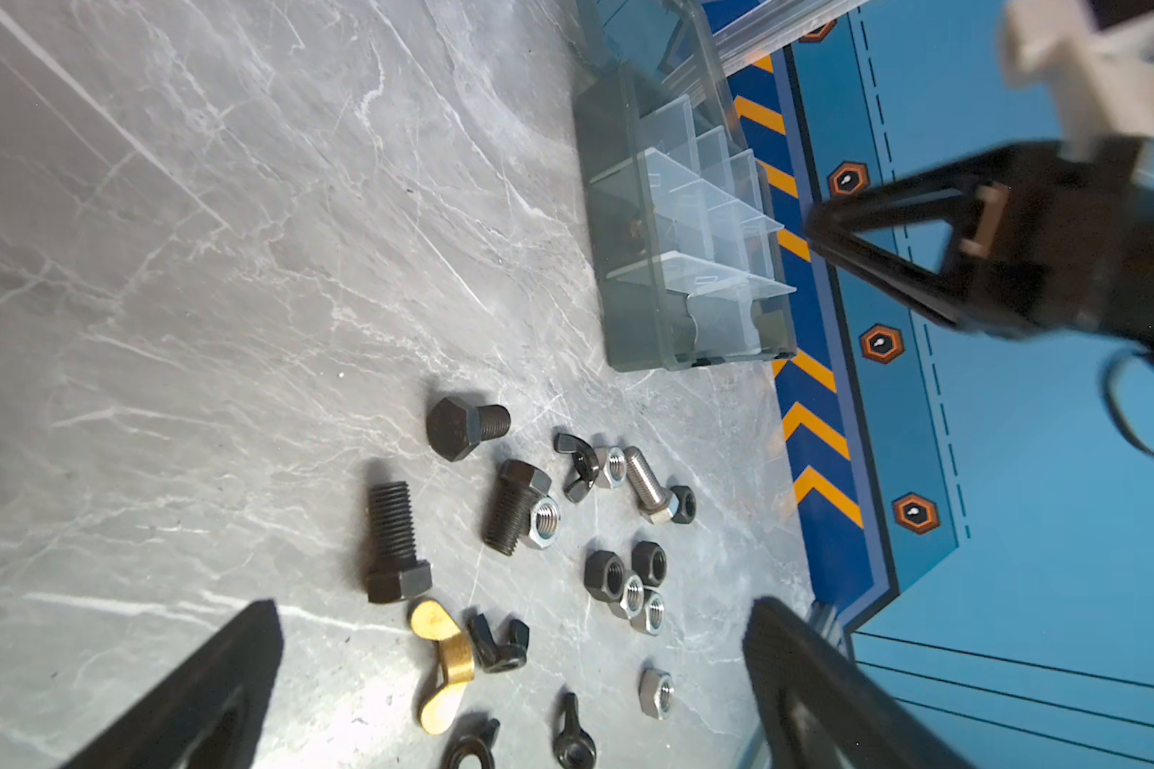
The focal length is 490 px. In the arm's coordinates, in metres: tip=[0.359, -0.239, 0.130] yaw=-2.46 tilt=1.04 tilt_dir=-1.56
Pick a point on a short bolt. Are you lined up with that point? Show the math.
Short bolt: pixel (400, 577)
Spot straight below the gripper: (285, 570)
Offset right in the image ≈ 0.032 m
Offset up in the image ≈ -0.003 m
Image right, in the arm's axes = (cos(yaw), sin(yaw)) = (cos(-2.46), sin(-2.46)) = (-0.777, -0.630)
Image up, in the arm's axes = (-sin(yaw), cos(yaw)) = (0.630, -0.777)
Move = offset right × image right + offset up × image up = 0.032 × (-0.777, -0.630) + (-0.003) × (0.630, -0.777) = (-0.027, -0.018) m
Goal = tip + move = (0.359, -0.239) + (-0.027, -0.018) = (0.332, -0.257) m
Length of the move = √((-0.027)² + (-0.018)²) = 0.032 m
Lined up (within 0.02 m)? 0.032 ≥ 0.02, so no
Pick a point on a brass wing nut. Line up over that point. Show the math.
Brass wing nut: pixel (434, 624)
Spot straight below the gripper: (285, 570)
Offset right in the image ≈ 0.061 m
Offset up in the image ≈ -0.025 m
Image right, in the arm's axes = (cos(yaw), sin(yaw)) = (cos(-2.46), sin(-2.46)) = (-0.777, -0.630)
Image up, in the arm's axes = (-sin(yaw), cos(yaw)) = (0.630, -0.777)
Move = offset right × image right + offset up × image up = 0.061 × (-0.777, -0.630) + (-0.025) × (0.630, -0.777) = (-0.063, -0.019) m
Goal = tip + move = (0.359, -0.239) + (-0.063, -0.019) = (0.296, -0.258) m
Length of the move = √((-0.063)² + (-0.019)²) = 0.066 m
Lined up before moving (within 0.02 m)? 0.066 ≥ 0.02, so no
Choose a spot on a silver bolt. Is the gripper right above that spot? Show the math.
Silver bolt: pixel (656, 498)
Spot straight below the gripper: (285, 570)
Offset right in the image ≈ 0.238 m
Offset up in the image ≈ 0.022 m
Image right, in the arm's axes = (cos(yaw), sin(yaw)) = (cos(-2.46), sin(-2.46)) = (-0.777, -0.630)
Image up, in the arm's axes = (-sin(yaw), cos(yaw)) = (0.630, -0.777)
Move = offset right × image right + offset up × image up = 0.238 × (-0.777, -0.630) + 0.022 × (0.630, -0.777) = (-0.171, -0.167) m
Goal = tip + move = (0.359, -0.239) + (-0.171, -0.167) = (0.188, -0.406) m
Length of the move = √((-0.171)² + (-0.167)²) = 0.239 m
Lined up (within 0.02 m)? 0.239 ≥ 0.02, so no
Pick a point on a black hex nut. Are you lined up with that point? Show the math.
Black hex nut: pixel (645, 559)
Spot straight below the gripper: (285, 570)
Offset right in the image ≈ 0.228 m
Offset up in the image ≈ -0.014 m (measured parallel to the ground, though from here the point appears above the landing spot)
Image right, in the arm's axes = (cos(yaw), sin(yaw)) = (cos(-2.46), sin(-2.46)) = (-0.777, -0.630)
Image up, in the arm's axes = (-sin(yaw), cos(yaw)) = (0.630, -0.777)
Move = offset right × image right + offset up × image up = 0.228 × (-0.777, -0.630) + (-0.014) × (0.630, -0.777) = (-0.186, -0.133) m
Goal = tip + move = (0.359, -0.239) + (-0.186, -0.133) = (0.173, -0.372) m
Length of the move = √((-0.186)² + (-0.133)²) = 0.229 m
Lined up (within 0.02 m)? 0.229 ≥ 0.02, so no
